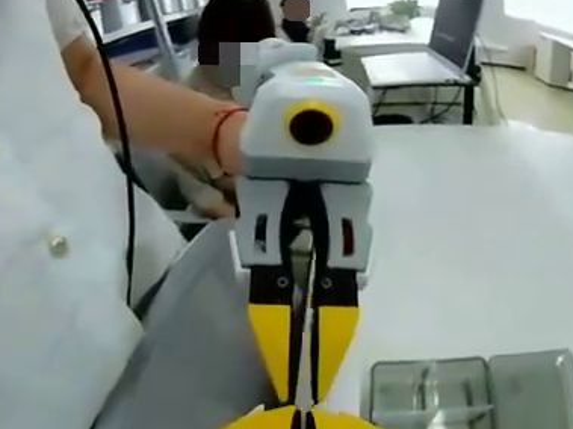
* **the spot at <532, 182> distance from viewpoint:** 19.2 in
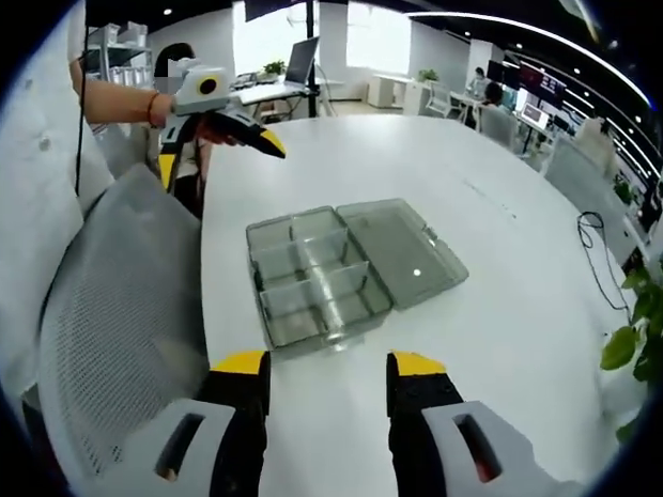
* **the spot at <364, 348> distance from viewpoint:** 8.3 in
